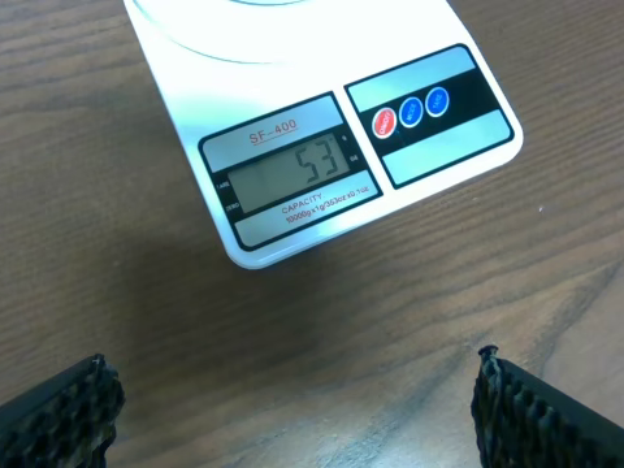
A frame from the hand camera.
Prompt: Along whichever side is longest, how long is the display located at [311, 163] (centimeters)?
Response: 5.1 centimeters end to end.

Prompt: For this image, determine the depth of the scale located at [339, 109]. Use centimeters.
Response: It's 19.7 centimeters away.

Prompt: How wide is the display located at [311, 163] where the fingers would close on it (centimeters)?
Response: Probably around 2.0 centimeters.

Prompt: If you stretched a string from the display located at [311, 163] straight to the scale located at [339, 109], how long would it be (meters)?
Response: ~0.030 meters

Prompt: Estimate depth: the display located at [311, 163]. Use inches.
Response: 7.5 inches, roughly.

